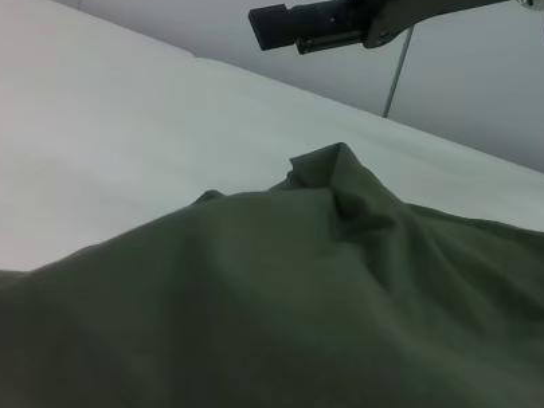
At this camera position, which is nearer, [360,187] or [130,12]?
[360,187]

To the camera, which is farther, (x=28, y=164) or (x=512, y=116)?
(x=512, y=116)

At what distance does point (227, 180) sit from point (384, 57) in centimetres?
38.5

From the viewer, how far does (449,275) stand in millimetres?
324

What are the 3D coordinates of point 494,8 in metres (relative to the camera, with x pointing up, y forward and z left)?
(0.189, 0.779, -0.215)

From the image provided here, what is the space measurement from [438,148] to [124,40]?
338 millimetres

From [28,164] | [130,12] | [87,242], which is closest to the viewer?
[87,242]

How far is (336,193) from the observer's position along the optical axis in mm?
351

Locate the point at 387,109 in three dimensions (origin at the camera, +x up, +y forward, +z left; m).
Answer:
(0.099, 0.846, -0.120)

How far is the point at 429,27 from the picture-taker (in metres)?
0.809

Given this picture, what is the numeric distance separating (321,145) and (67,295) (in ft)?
1.380

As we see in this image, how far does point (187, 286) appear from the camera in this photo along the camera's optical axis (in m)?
0.245

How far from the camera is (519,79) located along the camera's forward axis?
2.576 ft

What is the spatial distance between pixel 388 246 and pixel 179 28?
65.6cm

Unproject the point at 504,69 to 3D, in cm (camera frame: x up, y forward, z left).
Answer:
(13.2, 78.8, -22.6)

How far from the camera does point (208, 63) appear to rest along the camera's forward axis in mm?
840

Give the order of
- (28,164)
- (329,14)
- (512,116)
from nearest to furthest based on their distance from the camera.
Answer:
(329,14), (28,164), (512,116)

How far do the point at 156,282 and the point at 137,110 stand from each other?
37.3cm

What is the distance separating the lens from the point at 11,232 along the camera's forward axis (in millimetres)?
368

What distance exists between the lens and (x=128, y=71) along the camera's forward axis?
711 mm

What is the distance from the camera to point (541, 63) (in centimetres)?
77.3

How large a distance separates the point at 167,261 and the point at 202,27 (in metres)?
0.695

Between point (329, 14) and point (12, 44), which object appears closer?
point (329, 14)
